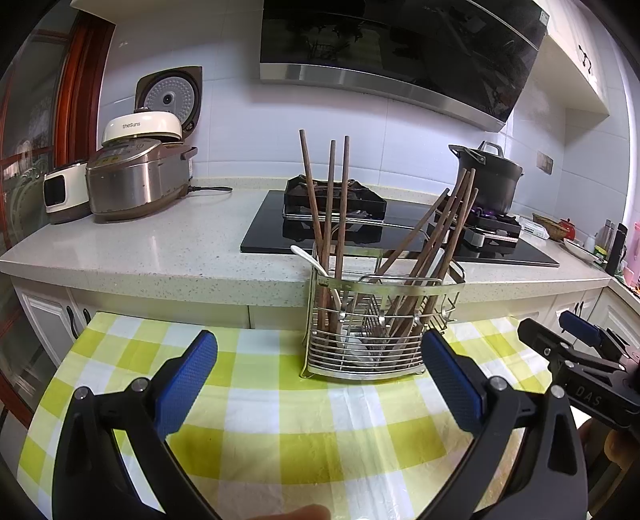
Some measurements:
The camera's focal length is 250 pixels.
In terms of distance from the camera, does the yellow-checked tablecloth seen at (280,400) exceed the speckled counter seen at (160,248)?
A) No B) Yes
A)
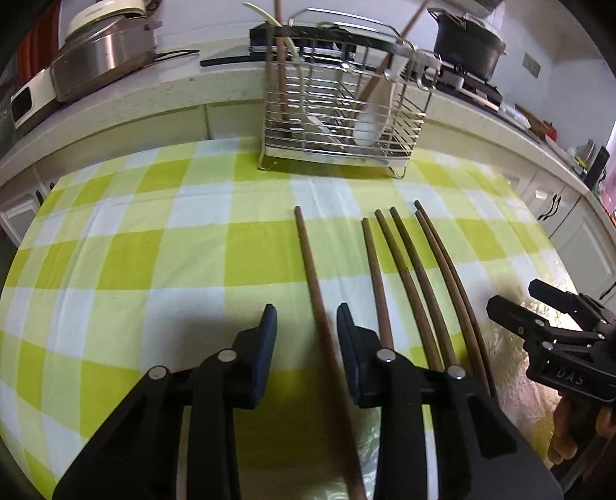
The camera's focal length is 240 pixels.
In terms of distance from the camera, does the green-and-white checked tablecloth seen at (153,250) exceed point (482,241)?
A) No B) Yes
A)
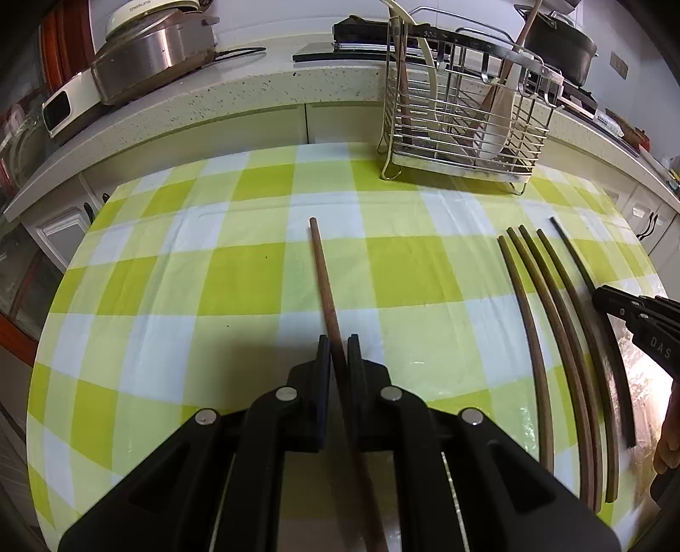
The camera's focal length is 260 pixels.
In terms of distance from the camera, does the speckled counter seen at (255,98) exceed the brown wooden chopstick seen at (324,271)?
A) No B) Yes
B)
